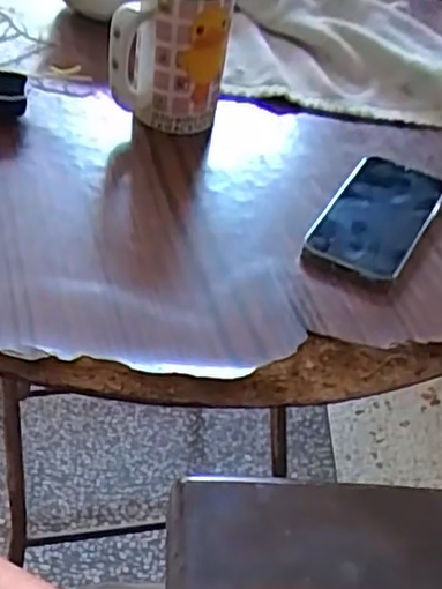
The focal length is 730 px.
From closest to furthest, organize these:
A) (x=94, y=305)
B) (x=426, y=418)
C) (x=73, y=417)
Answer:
(x=94, y=305) < (x=73, y=417) < (x=426, y=418)

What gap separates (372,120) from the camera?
0.840 meters

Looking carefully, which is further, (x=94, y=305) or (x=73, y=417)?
(x=73, y=417)

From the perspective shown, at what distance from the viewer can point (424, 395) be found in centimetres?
164.2

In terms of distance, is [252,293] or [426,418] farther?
[426,418]

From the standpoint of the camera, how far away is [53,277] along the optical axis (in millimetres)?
564

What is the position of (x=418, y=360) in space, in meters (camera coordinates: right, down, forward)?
(0.146, 0.052, 0.563)

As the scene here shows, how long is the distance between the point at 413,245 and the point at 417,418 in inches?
40.93

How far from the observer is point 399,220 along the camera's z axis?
2.187ft

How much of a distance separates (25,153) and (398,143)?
37.1cm

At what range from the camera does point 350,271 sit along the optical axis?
0.612 meters

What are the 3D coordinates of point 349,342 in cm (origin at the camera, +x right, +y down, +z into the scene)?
(9.3, 3.8, 55.1)

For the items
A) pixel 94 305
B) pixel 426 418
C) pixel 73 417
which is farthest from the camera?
pixel 426 418

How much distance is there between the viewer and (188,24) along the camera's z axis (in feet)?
2.290

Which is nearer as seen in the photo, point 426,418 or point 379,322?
point 379,322

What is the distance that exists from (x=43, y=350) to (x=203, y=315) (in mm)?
121

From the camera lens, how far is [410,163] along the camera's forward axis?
737 mm

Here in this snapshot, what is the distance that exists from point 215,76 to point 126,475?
82.4 cm

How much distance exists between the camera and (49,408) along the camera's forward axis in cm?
142.9

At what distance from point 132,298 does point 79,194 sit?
12.9 cm

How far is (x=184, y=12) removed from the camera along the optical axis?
687 millimetres

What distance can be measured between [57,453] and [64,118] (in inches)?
30.85

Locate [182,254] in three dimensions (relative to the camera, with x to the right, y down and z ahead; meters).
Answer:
(-0.031, -0.028, 0.590)
